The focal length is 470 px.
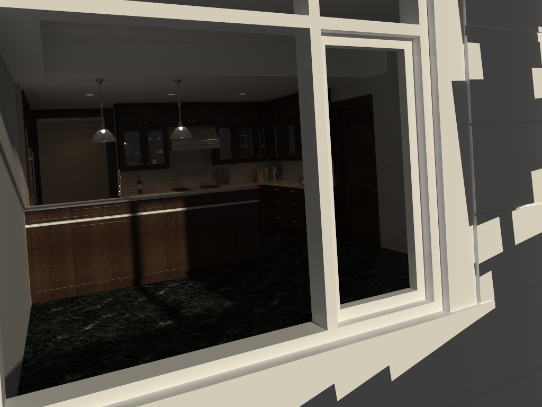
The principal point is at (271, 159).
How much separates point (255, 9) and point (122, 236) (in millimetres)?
3100

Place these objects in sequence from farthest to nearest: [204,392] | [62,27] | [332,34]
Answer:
1. [62,27]
2. [332,34]
3. [204,392]

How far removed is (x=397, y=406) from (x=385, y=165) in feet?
15.5

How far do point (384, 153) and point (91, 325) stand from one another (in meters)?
4.51

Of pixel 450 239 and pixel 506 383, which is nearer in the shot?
pixel 450 239

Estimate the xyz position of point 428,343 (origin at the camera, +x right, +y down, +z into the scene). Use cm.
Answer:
(88, 102, 259)

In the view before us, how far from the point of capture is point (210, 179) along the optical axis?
31.4ft

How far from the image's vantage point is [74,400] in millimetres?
1863

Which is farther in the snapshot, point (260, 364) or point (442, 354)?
point (442, 354)

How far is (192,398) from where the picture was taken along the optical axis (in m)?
1.99

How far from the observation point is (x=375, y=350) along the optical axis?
7.96 feet

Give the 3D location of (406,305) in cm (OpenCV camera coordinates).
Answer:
(78, 84, 268)

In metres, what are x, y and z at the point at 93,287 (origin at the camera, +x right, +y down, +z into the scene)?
(-2.12, 1.53, 5.60)

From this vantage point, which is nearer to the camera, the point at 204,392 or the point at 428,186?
the point at 204,392

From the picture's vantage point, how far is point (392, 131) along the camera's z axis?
6.72 m

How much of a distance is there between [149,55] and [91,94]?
1876 mm

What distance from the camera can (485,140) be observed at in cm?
281

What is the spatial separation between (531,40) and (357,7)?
211 centimetres

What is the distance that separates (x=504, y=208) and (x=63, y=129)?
434 inches

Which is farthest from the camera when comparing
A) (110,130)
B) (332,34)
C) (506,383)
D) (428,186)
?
(110,130)

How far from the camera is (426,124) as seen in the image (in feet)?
8.86

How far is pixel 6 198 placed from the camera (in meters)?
3.42

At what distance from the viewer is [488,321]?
2.82 m
